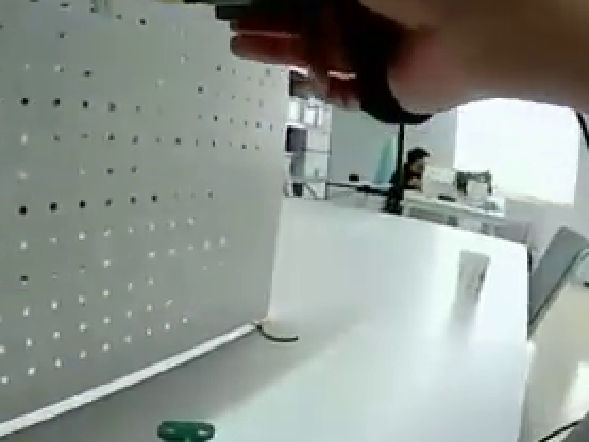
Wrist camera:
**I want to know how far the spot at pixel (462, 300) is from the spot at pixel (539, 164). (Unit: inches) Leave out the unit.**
191.0

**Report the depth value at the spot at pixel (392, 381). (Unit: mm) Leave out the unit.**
480

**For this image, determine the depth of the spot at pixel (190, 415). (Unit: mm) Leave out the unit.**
358

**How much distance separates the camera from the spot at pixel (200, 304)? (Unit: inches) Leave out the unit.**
18.4

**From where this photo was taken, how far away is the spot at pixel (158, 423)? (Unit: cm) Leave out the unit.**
33.6

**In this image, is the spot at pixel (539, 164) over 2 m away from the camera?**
yes

